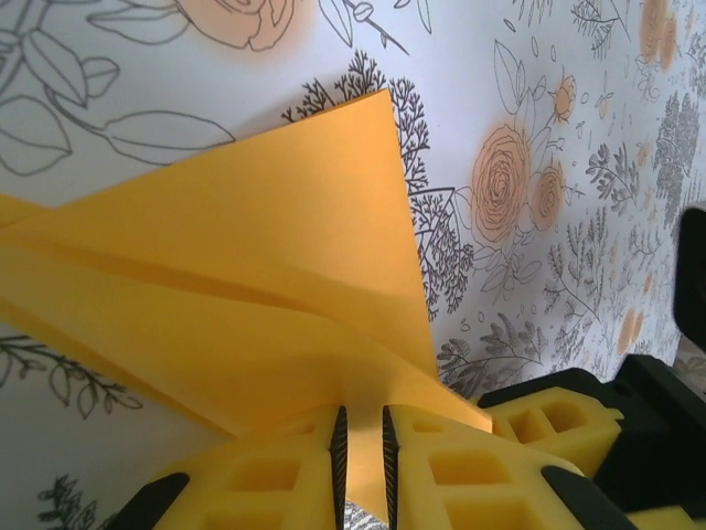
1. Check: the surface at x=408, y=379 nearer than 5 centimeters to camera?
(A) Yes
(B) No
B
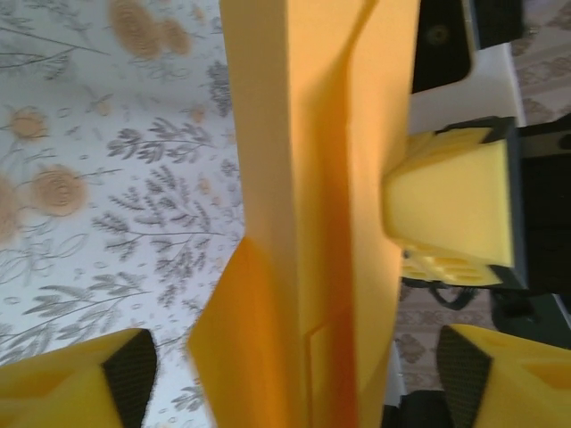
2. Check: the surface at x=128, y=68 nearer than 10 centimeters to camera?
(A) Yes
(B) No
B
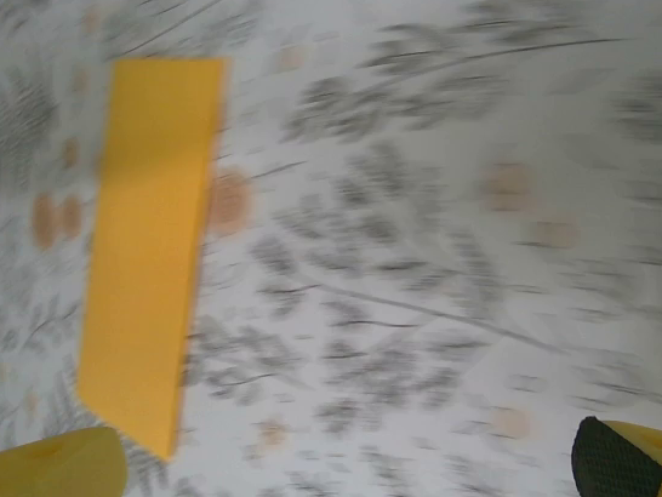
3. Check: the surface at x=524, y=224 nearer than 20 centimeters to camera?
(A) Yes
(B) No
A
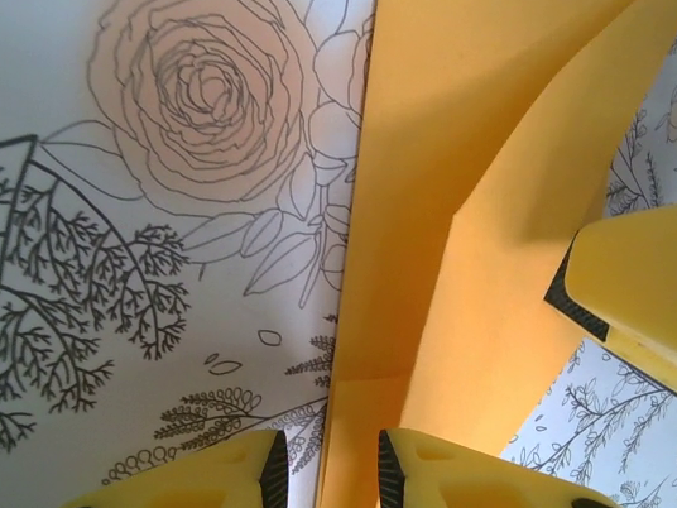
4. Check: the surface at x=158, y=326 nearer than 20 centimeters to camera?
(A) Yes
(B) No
A
